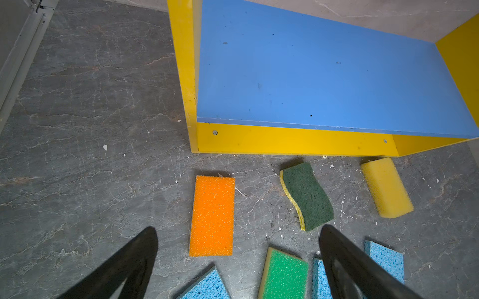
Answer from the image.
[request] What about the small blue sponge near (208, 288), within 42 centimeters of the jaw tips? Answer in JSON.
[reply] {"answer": true}
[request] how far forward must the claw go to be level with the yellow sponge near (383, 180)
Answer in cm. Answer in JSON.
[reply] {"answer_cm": 22.8}
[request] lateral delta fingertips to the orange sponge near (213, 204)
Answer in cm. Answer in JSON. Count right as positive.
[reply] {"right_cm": -4.3}
